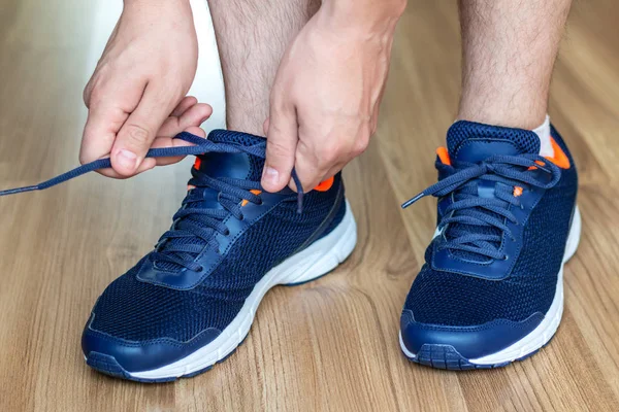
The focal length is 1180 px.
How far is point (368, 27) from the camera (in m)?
0.763
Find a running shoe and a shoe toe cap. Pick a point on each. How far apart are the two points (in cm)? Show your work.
Running shoe: pixel (492, 249), depth ~ 83.0 cm
Shoe toe cap: pixel (136, 350), depth ~ 78.4 cm
Difference across the image ~ 25.3 cm
Depth difference = 83.0 - 78.4 = 4.6 cm
Straight-line distance = sqrt(difference across the image**2 + depth difference**2) = sqrt(25.3**2 + 4.6**2) = 25.7 cm
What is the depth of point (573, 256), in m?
0.933
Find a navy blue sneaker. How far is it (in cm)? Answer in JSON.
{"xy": [216, 267], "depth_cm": 83.5}
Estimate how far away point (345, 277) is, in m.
0.925
